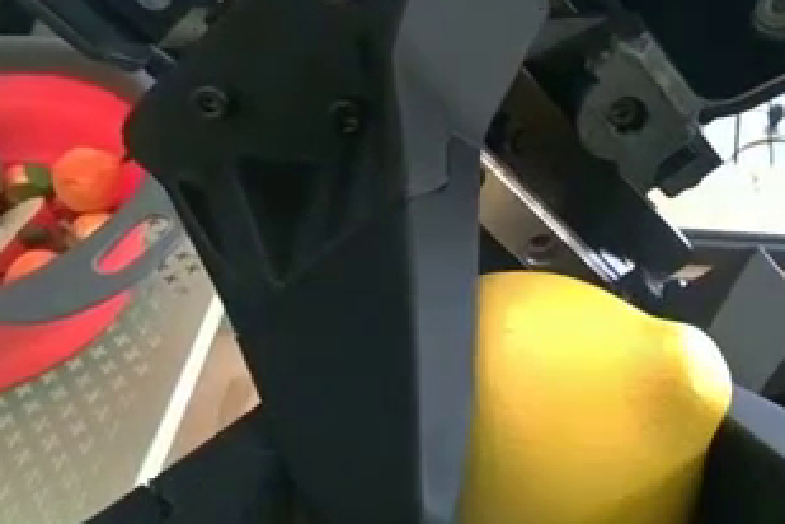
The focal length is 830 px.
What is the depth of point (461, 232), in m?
0.09
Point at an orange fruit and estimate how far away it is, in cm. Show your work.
Position in the image: (90, 166)
Edges: (54, 180), (120, 180)
Span in pixels = 120 - 54 = 66 px
Actual span ~ 3.1 cm
Depth = focal length * actual span / span in pixels = 830 * 3.1 / 66 = 39.0 cm
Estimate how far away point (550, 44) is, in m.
0.14
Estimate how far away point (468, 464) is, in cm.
8.2
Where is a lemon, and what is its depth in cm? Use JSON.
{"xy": [603, 380], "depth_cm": 8.4}
